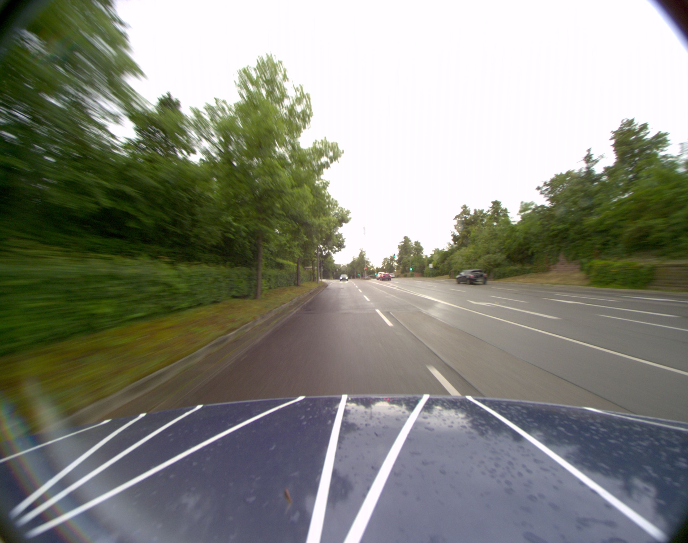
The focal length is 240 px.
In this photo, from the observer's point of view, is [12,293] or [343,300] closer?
[12,293]

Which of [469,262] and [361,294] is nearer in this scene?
[361,294]

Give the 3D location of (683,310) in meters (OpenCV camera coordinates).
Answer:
(10.48, 1.13, 7.49)

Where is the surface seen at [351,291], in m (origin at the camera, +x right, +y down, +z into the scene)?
(0.51, 1.39, 18.96)

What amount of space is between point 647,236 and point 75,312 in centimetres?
2264

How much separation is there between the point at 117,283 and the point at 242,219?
8209 mm

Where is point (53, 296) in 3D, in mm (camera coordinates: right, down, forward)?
(-3989, 306, 3305)

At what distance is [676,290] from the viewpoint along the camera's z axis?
1073cm

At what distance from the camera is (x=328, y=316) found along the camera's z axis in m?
9.37

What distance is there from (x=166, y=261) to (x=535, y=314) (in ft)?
47.5

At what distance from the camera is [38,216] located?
6833mm

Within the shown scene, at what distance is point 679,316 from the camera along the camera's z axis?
6763 millimetres

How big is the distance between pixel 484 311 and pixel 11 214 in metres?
14.0

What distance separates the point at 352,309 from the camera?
34.3 feet

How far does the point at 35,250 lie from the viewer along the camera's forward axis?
20.3 feet

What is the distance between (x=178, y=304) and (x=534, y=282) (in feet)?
75.5

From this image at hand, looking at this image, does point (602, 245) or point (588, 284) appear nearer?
point (588, 284)

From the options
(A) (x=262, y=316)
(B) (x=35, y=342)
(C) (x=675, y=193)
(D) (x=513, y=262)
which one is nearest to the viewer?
(B) (x=35, y=342)

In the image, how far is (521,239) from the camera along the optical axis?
24.2 meters

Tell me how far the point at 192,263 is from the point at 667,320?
1770 cm

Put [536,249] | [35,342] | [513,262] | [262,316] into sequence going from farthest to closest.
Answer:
[513,262]
[536,249]
[262,316]
[35,342]

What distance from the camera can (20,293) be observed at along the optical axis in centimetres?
296

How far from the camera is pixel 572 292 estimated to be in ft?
42.6
